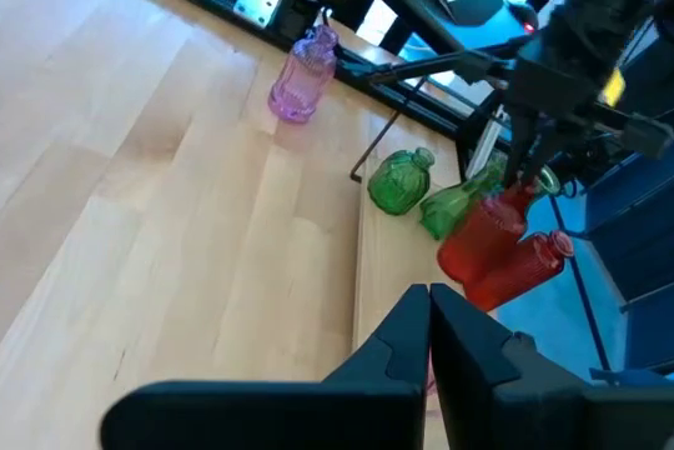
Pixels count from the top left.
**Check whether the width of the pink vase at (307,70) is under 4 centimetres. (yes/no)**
no

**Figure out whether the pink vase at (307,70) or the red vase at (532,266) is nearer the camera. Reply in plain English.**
Of the red vase at (532,266) and the pink vase at (307,70), the camera is closer to the red vase.

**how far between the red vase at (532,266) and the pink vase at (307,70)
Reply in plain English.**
The red vase at (532,266) and the pink vase at (307,70) sit about 36.3 centimetres from each other.

